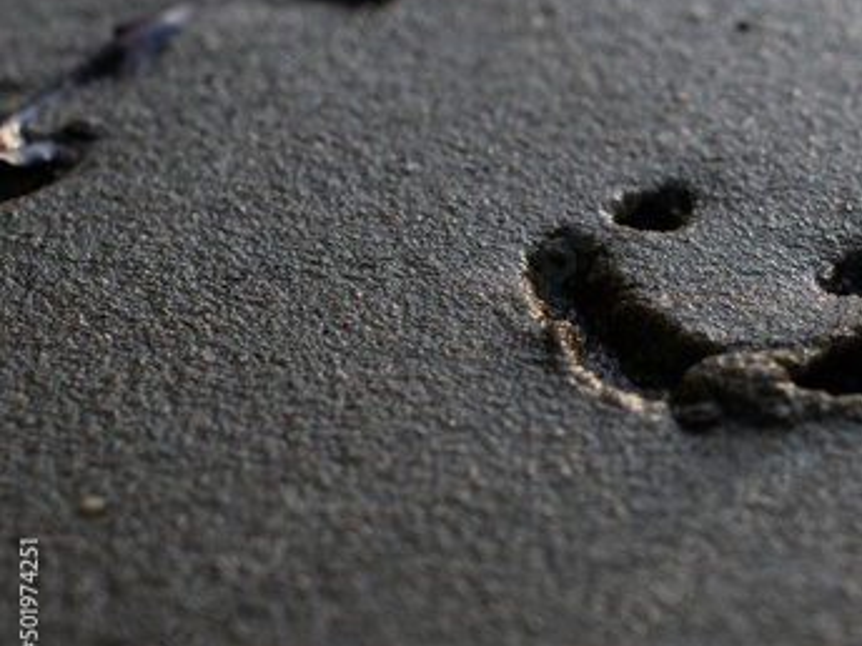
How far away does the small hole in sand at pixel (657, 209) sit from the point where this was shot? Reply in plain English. From the lens, the small hole in sand at pixel (657, 209) is about 30 cm away.
